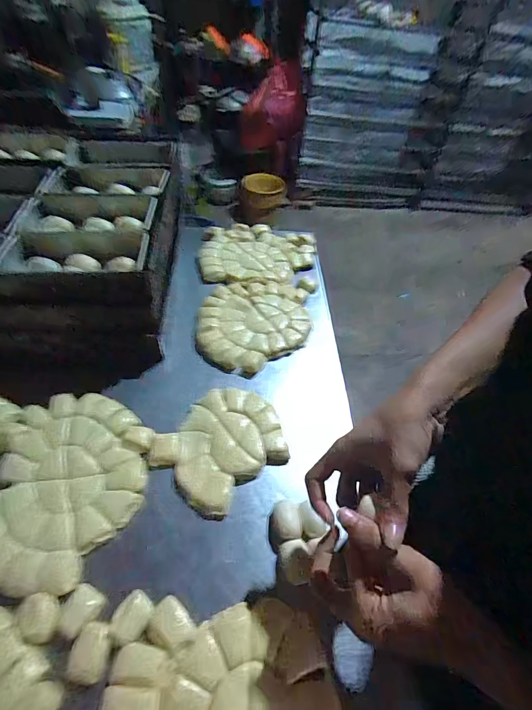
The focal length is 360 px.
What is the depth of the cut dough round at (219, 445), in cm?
49.4
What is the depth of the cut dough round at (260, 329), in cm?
64.7
